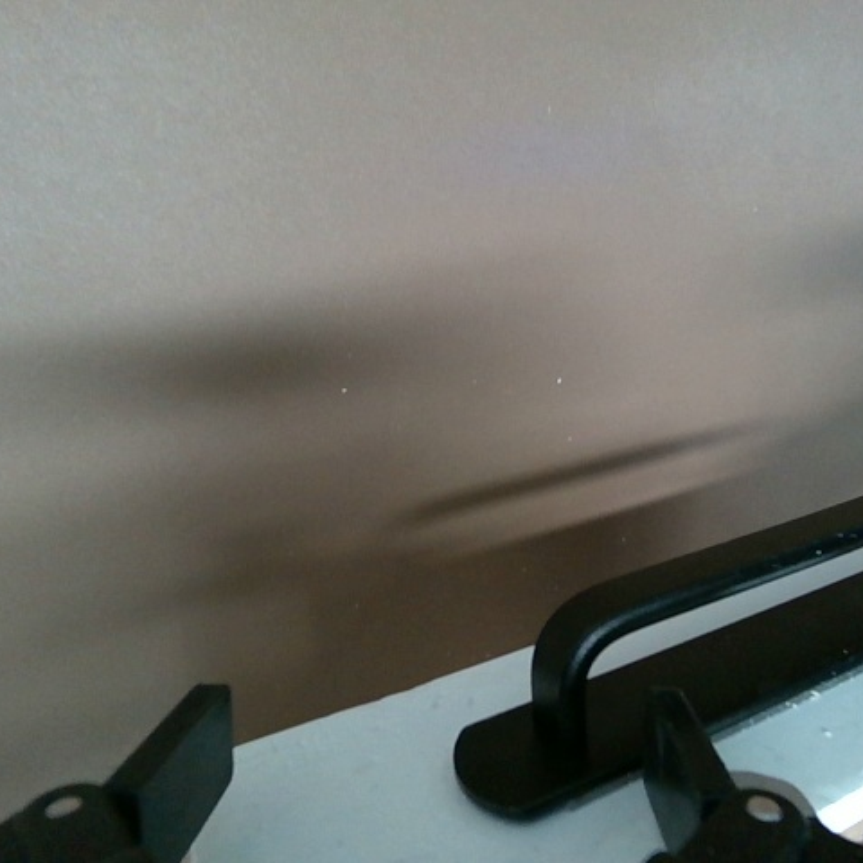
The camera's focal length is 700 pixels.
Query: need to line the fingers up with the handle seen at x=653, y=594, which way, left or right?
Result: right
Query: How far do you have to raise or lower the gripper, in its own frame, to point straight at the handle seen at x=653, y=594? I need it in centimetres. Round it.
Result: up: 3
